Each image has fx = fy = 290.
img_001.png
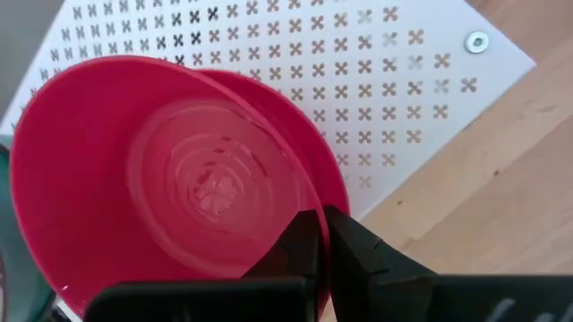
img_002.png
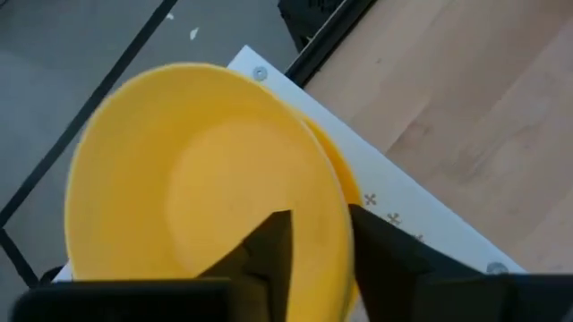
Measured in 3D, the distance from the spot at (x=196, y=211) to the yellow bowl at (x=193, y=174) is 20 mm.
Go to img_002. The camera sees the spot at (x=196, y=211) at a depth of 153 mm.
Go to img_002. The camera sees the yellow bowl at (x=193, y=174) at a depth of 151 mm.
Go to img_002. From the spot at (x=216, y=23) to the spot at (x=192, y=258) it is 1395 mm.
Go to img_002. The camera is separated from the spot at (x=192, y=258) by 154 mm.
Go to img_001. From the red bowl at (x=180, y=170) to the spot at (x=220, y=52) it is 68 mm.
